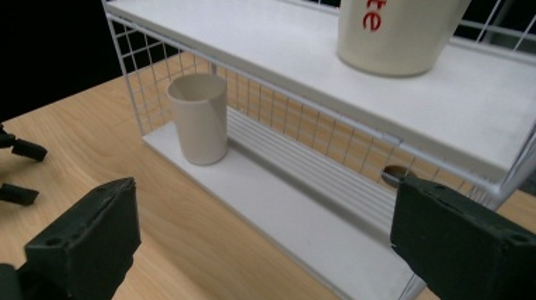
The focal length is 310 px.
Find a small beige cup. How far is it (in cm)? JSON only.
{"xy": [199, 118], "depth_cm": 36.5}
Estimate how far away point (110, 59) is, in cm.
100.2
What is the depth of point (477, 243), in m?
0.07
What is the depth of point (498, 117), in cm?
17.7
